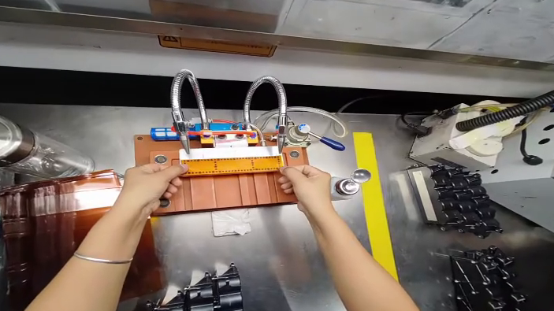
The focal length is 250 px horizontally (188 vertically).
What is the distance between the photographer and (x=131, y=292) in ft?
1.261

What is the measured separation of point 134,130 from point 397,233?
62.9 centimetres

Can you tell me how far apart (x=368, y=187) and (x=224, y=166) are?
35.3 cm

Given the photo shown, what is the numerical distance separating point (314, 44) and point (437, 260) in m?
0.660

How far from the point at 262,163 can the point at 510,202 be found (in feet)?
2.004

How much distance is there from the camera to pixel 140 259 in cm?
39.8

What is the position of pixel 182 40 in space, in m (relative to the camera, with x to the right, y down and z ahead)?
(-0.118, -0.188, 0.322)

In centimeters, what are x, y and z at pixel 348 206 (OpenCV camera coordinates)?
(16.3, 15.7, 56.2)

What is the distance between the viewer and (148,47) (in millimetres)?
326

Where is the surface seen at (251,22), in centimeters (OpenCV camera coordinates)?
(-2.9, -19.1, 29.1)

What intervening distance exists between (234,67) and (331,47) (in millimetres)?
138

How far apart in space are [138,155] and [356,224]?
1.602 feet

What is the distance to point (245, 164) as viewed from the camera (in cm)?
40.2

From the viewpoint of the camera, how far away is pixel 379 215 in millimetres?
556

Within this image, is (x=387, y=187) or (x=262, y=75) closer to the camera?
(x=262, y=75)

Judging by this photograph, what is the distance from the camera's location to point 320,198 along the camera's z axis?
35.6 centimetres

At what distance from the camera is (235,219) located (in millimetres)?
440

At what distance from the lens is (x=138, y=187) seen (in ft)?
0.983

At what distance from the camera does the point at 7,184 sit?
0.366 metres
